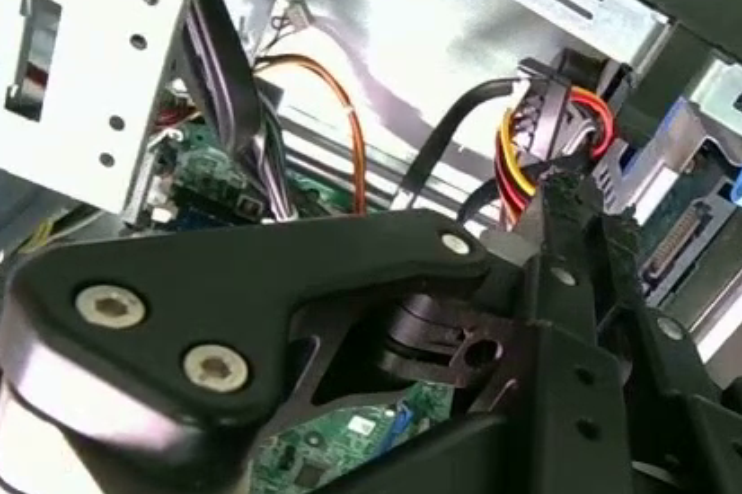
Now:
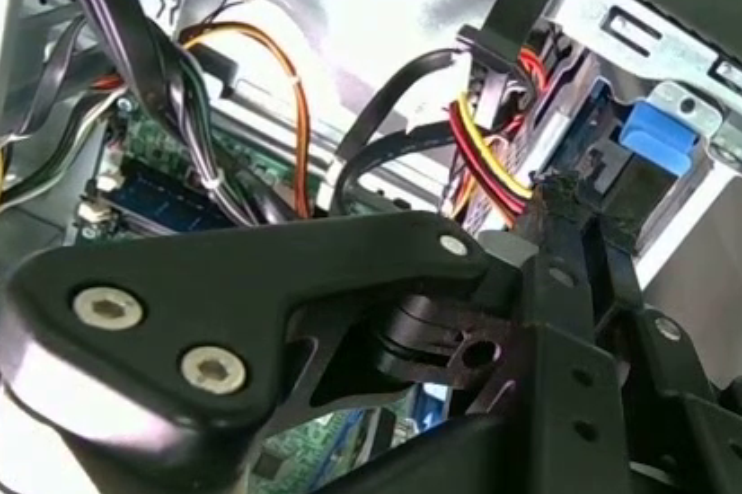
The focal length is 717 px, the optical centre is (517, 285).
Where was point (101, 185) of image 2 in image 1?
[156, 217]
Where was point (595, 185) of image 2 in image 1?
[701, 236]
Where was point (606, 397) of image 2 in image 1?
on the gripper
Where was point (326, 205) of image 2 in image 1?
hidden
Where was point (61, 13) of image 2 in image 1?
hidden
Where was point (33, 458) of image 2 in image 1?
on the gripper
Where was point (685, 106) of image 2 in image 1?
out of view
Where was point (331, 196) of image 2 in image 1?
hidden
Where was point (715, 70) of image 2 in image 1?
out of view
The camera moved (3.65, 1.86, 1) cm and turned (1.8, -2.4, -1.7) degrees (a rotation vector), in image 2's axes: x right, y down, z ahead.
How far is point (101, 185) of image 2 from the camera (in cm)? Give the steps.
Match in image 1: (156, 217)
Lens distortion: small
Without the rotation = (156, 217) rotated by (-1.8, 2.4, 1.7) degrees = (196, 231)
Disparity in x = 196 - 101 = 95 px
Pixels from centre = 196 - 517 = -321 px
Depth = (focal length * move right - pixels from centre * move ahead) / disparity = (717 * 3.65 - (-321) * 1) / 95 = (2617.05 - (-321)) / 95 = 2938.05 / 95 = 30.9 cm
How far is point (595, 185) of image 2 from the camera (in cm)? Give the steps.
Match in image 1: (701, 236)
Lens distortion: small
Without the rotation = (701, 236) rotated by (-1.8, 2.4, 1.7) degrees = (734, 264)
Disparity in x = 734 - 595 = 139 px
Pixels from centre = 734 - 517 = 217 px
Depth = (focal length * move right - pixels from centre * move ahead) / disparity = (717 * 3.65 - 217 * 1) / 139 = (2617.05 - 217) / 139 = 2400.05 / 139 = 17.3 cm
